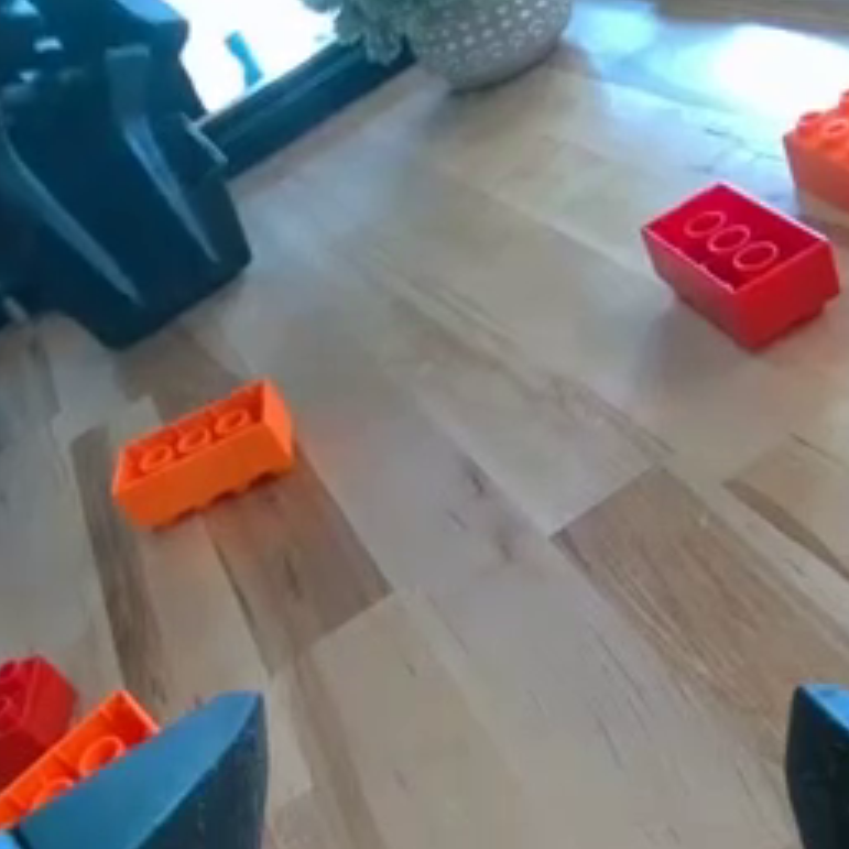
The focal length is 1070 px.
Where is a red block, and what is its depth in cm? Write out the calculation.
Location: (741, 259)
Endpoints: (701, 309), (777, 214)
Size in pixels = √((777 - 701)² + (309 - 214)²) = 122 px
True size ≈ 3.6 cm
Depth = focal length × true size / size in pixels = 1070 × 3.6 / 122 = 31.6 cm
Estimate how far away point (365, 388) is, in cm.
40.7
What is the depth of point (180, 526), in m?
0.391
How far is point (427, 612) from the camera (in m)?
0.301
